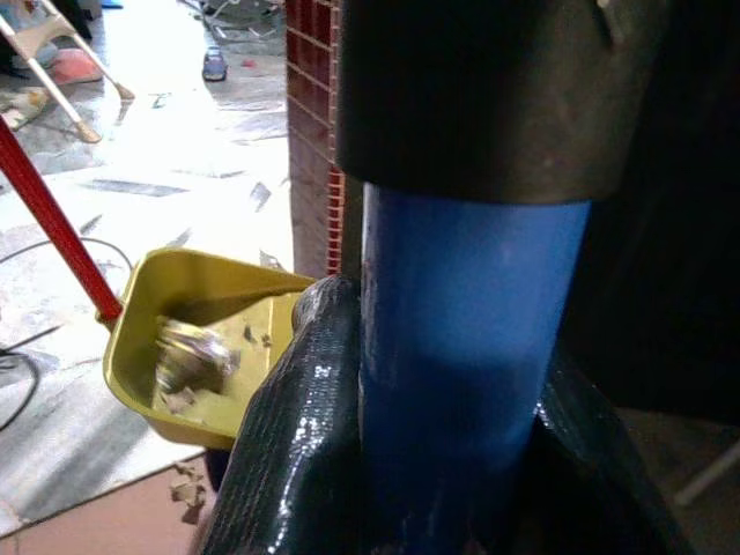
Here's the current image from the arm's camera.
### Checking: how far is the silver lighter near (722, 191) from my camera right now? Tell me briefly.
I don't see a silver lighter.

### How far does the dustpan near (191, 363) lie from the point of view of this shot? Tell me briefly.
The depth at the dustpan near (191, 363) is 0.560 m.

### how far away is the spot at pixel (158, 324) from the spot at pixel (113, 502)
Answer in a sentence.
The spot at pixel (113, 502) and the spot at pixel (158, 324) sit about 0.414 m from each other.

